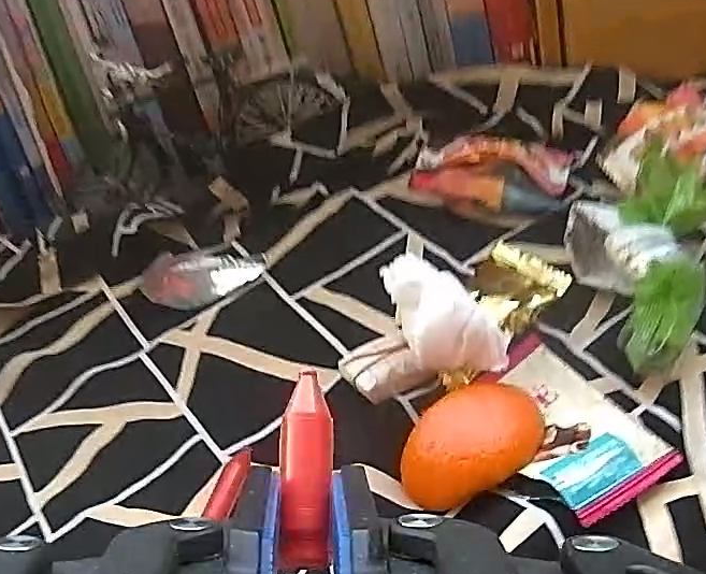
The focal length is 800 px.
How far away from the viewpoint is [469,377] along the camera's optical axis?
311mm

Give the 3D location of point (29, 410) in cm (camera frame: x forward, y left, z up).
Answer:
(36.8, 15.7, -6.0)

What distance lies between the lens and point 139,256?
43.1 cm

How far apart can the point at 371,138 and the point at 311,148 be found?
0.118ft

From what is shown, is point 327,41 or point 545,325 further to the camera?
point 327,41

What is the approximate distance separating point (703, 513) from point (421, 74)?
12.46 inches

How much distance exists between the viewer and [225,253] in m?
0.429

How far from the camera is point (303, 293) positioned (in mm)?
394

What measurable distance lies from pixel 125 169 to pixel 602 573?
40.7cm

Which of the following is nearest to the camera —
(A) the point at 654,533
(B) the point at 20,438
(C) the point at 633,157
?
(A) the point at 654,533

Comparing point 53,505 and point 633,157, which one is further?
point 633,157

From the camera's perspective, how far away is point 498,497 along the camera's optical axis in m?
0.278

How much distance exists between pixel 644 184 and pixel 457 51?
173 mm

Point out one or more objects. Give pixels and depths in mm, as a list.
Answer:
- crumpled white tissue (451, 315): 299 mm
- black cloth (124, 390): 367 mm

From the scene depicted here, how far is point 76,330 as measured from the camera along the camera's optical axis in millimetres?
405

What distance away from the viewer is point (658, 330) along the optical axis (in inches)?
11.78

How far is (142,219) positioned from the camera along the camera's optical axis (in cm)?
43.3

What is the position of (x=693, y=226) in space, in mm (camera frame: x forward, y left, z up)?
(341, -153, 27)
